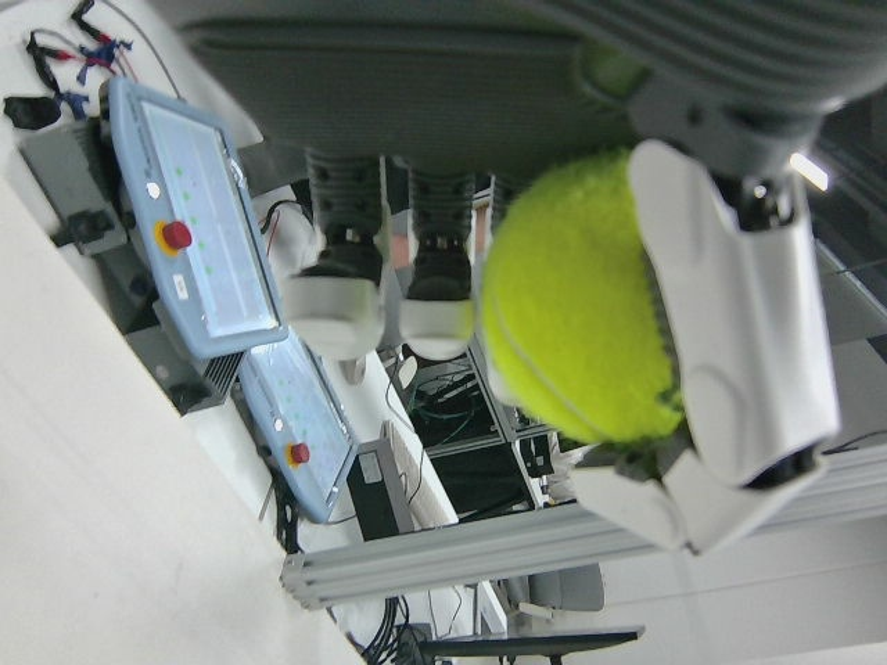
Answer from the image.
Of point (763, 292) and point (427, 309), point (427, 309) is lower.
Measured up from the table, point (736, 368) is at forty-two centimetres.
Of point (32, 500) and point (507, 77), point (507, 77) is higher.
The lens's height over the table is forty centimetres.
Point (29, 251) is zero centimetres above the table.
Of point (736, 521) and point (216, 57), point (216, 57) is lower.
